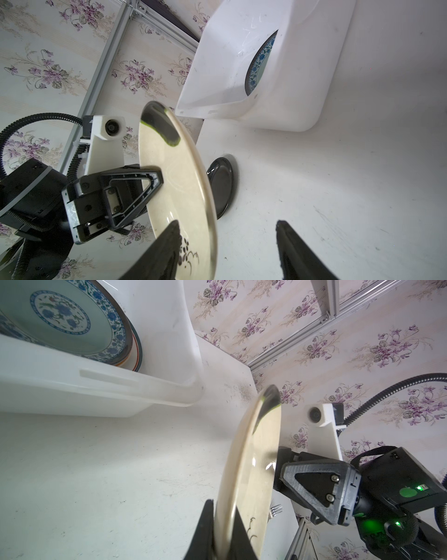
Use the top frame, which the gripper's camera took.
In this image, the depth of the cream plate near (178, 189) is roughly 6.1 inches.
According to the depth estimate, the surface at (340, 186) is 8.0 inches from the camera.
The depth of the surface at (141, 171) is 7.2 inches.
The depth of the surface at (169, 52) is 25.8 inches.
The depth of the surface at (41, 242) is 8.1 inches.
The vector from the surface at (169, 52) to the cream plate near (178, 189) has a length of 25.9 inches.
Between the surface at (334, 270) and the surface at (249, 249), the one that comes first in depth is the surface at (334, 270).
